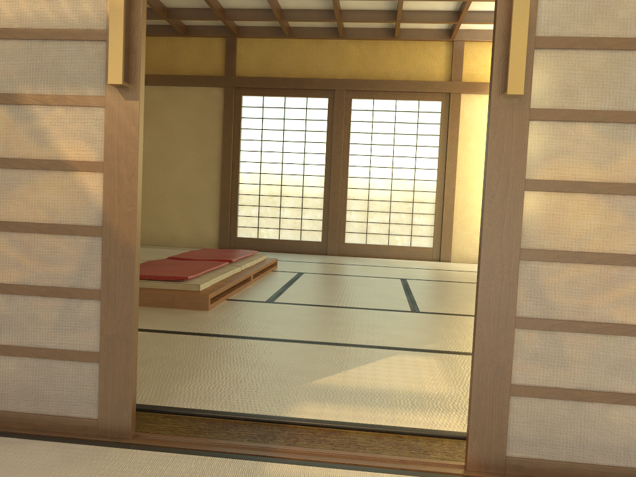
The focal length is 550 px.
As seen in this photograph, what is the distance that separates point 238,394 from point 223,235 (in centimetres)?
579

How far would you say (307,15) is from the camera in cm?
667

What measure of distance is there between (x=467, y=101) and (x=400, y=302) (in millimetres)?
4167

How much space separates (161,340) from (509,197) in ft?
6.08

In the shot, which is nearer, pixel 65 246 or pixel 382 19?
pixel 65 246

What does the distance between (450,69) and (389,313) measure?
4707mm

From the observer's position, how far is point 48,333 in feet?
5.20

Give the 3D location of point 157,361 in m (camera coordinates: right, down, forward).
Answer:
(-0.67, 0.52, 2.31)

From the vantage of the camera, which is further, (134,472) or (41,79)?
(41,79)

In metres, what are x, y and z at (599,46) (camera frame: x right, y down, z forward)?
(0.71, -0.48, 1.38)

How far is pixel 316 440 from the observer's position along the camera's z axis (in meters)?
1.64

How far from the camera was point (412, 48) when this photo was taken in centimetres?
727

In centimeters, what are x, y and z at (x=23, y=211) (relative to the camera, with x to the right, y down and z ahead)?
(-84, -8, 157)

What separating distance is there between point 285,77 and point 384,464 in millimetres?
6629

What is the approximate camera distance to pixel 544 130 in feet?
4.63

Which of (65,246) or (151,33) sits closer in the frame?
(65,246)

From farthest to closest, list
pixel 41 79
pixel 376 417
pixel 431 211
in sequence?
pixel 431 211 > pixel 376 417 > pixel 41 79

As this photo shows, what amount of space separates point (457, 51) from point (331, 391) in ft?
20.3

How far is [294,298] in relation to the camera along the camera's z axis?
3.99 m

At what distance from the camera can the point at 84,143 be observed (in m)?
1.54

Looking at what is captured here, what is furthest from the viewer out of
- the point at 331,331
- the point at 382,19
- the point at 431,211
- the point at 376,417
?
the point at 431,211

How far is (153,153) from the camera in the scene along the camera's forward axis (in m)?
7.72

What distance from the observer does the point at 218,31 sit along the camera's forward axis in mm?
7455
